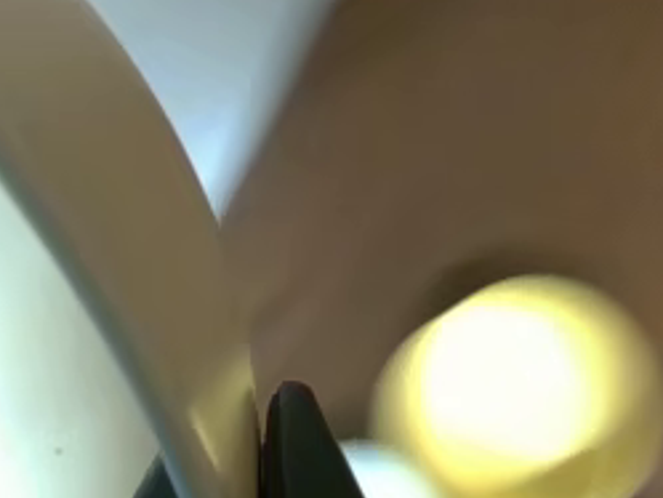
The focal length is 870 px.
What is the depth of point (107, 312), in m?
0.07
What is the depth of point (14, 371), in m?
0.13
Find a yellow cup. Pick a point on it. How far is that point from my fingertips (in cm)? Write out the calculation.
Where the fingertips would meet: pixel (240, 455), depth ≈ 9.5 cm
Yellow cup: pixel (520, 395), depth ≈ 46.5 cm
Forward = object depth − fingertip depth = 46.5 − 9.5 = 37.0 cm
Right of the fingertips ≈ 15.0 cm
Down from the fingertips ≈ 10.4 cm
Distance = √(forward² + right² + down²) = √(37.0² + 15.0² + 10.4²) = 41.3 cm
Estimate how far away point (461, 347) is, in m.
0.49
